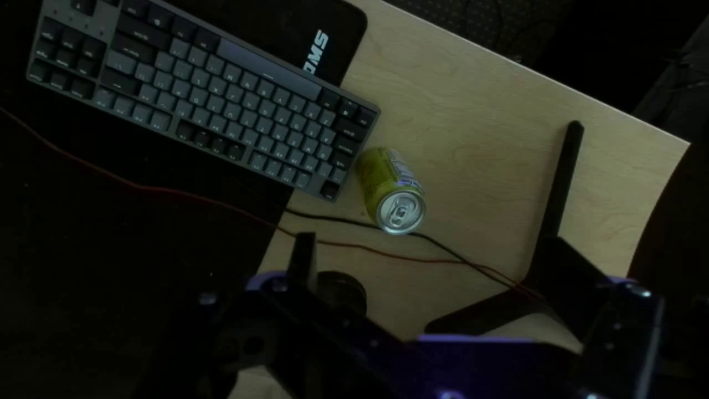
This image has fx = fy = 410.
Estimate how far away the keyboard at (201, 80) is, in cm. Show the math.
Real size ≈ 13.0 cm
Edges: (177, 140), (222, 30)
Size in the image = √((222 - 177)² + (140 - 30)²) = 119 px
Distance from the camera = focal length × real size / size in the image = 410 × 13.0 / 119 = 44.8 cm
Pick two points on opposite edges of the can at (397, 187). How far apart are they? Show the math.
Real size ≈ 6.5 cm
Edges: (364, 199), (417, 181)
Size in the image = √((417 - 364)² + (199 - 181)²) = 56 px
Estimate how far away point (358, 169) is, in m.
0.528
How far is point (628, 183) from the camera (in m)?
0.599
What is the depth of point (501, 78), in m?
0.511
